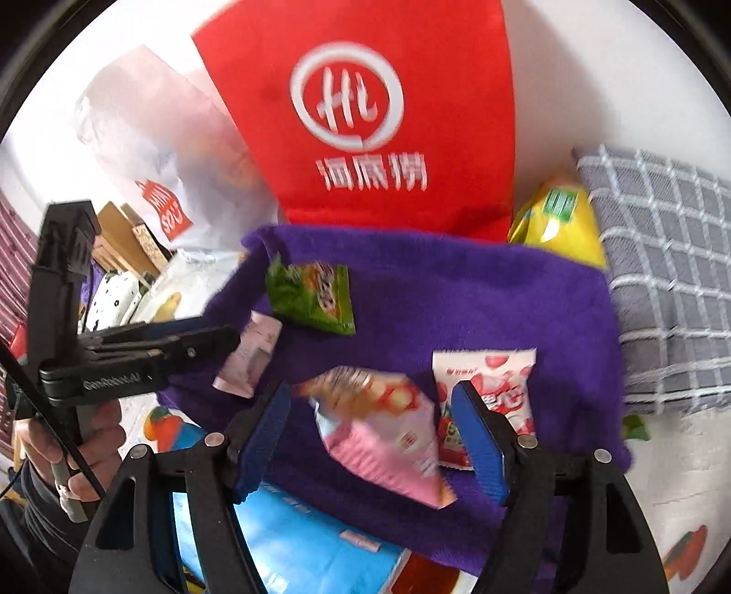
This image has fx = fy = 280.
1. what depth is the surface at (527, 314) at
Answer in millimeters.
187
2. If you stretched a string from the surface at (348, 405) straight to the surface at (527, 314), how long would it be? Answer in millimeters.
145
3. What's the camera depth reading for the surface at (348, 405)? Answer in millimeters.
131
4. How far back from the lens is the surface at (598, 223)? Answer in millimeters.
163
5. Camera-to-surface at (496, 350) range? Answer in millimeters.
185
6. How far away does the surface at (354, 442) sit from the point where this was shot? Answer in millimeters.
125
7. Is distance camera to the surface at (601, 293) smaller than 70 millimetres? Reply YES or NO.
NO
